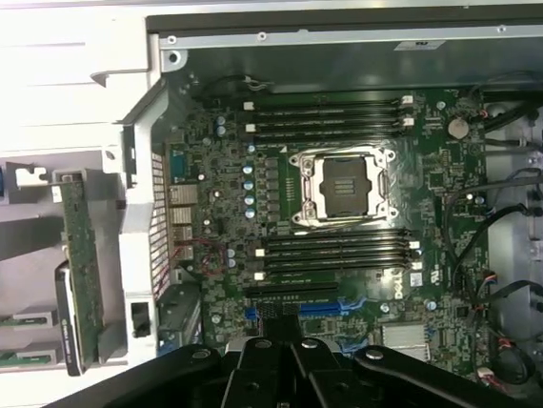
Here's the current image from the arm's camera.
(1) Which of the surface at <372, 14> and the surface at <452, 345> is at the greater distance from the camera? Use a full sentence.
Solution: When the surface at <372, 14> and the surface at <452, 345> are compared by camera distance, the farther is the surface at <452, 345>.
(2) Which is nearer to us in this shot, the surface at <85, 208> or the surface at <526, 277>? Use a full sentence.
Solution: Comparing the surface at <85, 208> with the surface at <526, 277>, the nearer to the camera is the surface at <85, 208>.
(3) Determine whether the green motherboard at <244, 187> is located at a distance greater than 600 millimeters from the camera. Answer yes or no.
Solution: no
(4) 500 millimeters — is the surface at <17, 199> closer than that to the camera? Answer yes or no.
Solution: yes
